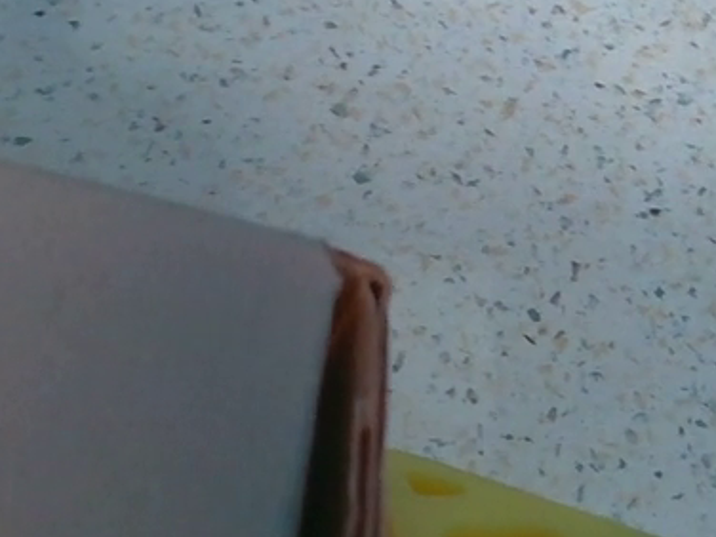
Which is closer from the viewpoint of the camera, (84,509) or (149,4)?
(84,509)

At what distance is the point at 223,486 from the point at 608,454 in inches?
5.38

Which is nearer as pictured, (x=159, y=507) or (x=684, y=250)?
(x=159, y=507)

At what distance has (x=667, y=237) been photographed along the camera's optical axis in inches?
7.58

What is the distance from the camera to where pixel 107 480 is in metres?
0.056

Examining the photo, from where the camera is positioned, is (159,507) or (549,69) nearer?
(159,507)

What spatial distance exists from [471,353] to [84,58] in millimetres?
112

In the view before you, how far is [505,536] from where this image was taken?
0.075m

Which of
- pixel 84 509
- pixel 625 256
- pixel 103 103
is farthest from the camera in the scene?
pixel 625 256

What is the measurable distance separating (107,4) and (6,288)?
0.131 meters

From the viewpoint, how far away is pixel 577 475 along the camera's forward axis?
0.174m

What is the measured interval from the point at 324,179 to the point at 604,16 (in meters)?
0.092

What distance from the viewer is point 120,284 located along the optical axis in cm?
6.2

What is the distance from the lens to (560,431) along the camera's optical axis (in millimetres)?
175

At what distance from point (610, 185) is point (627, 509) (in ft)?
0.247

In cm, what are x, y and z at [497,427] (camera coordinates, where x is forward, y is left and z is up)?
(17.2, -3.0, -3.5)

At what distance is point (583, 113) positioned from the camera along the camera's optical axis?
0.194 metres

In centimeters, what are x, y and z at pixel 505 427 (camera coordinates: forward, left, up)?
(17.2, -3.2, -3.5)

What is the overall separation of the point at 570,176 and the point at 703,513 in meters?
0.082

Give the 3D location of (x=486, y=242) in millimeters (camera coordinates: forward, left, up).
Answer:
(180, -30, 6)

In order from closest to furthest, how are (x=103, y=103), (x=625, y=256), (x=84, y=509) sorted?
(x=84, y=509) < (x=103, y=103) < (x=625, y=256)

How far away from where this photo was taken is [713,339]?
19.0cm

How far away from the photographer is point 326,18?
18.2cm
